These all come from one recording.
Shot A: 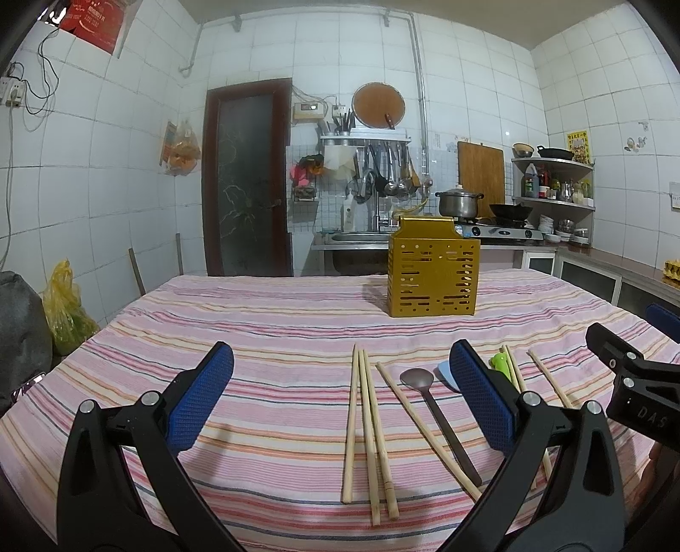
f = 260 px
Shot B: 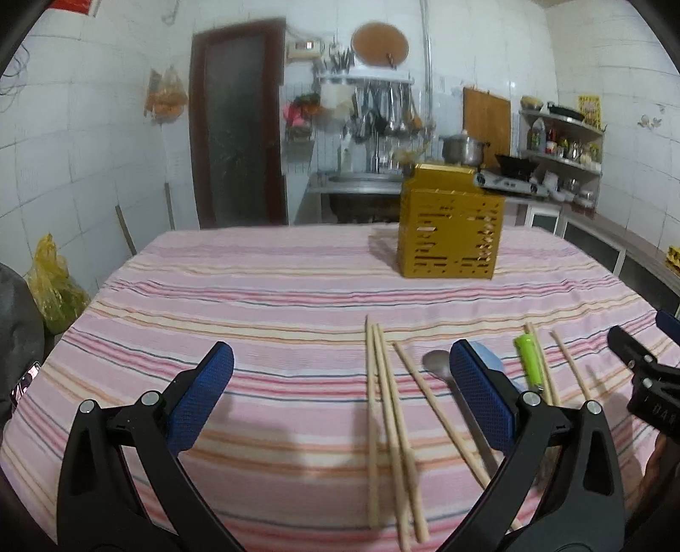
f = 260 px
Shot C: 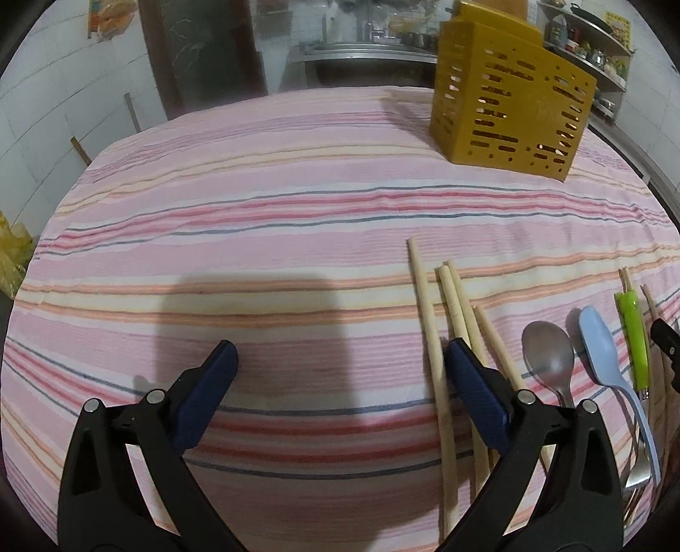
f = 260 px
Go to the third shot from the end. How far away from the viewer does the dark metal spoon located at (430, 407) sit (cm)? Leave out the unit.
21.1

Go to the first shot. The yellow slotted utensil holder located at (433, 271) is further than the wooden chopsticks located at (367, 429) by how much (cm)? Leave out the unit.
21.6

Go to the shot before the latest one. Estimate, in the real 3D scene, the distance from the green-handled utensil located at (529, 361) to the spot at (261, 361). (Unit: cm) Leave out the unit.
26.7

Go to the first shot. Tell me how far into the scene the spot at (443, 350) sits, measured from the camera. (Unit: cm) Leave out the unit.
31.0

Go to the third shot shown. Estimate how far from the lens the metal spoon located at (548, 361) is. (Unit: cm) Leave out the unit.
9.8

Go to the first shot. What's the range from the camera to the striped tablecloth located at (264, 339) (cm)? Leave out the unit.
34.4

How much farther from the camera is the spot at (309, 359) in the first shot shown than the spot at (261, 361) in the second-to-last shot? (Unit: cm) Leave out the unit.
7.2

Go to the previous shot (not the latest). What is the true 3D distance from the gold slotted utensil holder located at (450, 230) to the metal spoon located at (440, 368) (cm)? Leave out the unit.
20.2

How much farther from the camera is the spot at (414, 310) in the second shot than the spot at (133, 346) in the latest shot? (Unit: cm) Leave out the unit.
19.6

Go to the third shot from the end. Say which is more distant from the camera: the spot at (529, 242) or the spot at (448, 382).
spot at (529, 242)

